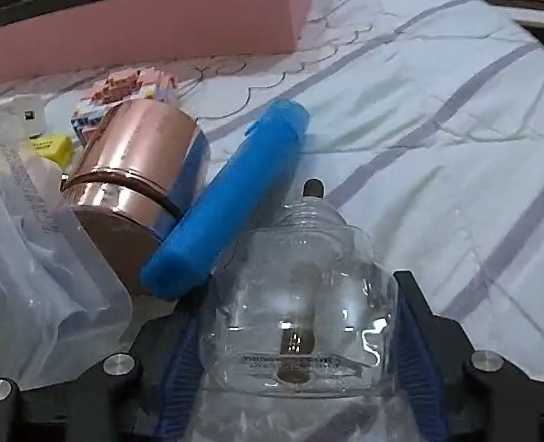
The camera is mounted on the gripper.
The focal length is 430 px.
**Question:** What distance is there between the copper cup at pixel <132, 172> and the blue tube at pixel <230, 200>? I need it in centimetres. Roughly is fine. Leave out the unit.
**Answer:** 3

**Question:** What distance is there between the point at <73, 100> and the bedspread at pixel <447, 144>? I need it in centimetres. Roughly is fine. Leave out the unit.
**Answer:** 21

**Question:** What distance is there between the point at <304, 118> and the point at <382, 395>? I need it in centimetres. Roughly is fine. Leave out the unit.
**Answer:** 10

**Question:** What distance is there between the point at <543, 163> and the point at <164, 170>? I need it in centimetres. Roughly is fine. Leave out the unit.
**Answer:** 14

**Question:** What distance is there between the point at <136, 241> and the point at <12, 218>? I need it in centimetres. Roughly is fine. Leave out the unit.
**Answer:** 4

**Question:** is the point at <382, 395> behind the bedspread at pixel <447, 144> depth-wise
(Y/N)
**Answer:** N

